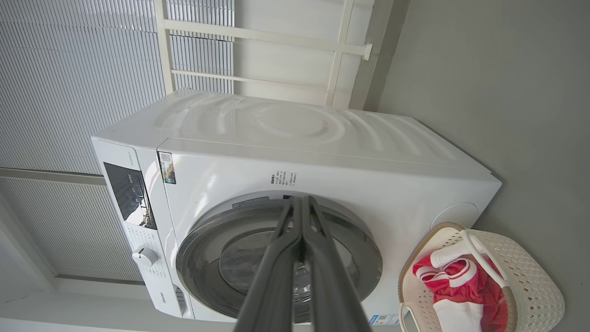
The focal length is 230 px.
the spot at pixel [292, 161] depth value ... 428 millimeters
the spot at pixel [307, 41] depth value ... 1104 millimeters
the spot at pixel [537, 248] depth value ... 386 millimeters
